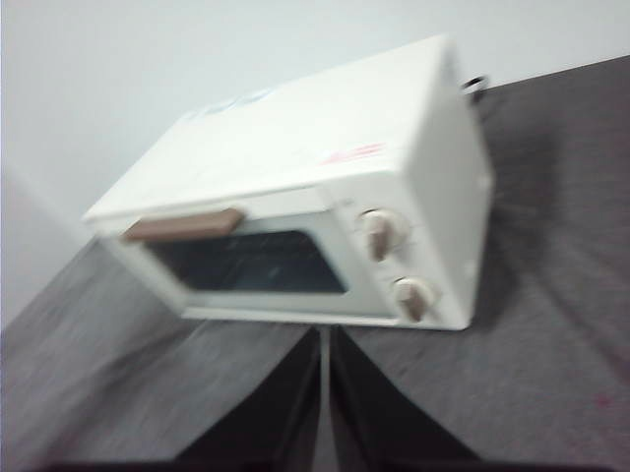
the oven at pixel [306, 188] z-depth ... 0.32 meters
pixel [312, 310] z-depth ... 0.46 meters
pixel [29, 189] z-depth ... 1.31 meters
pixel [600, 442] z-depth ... 0.30 meters
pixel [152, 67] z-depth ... 0.86 meters
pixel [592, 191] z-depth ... 0.47 meters
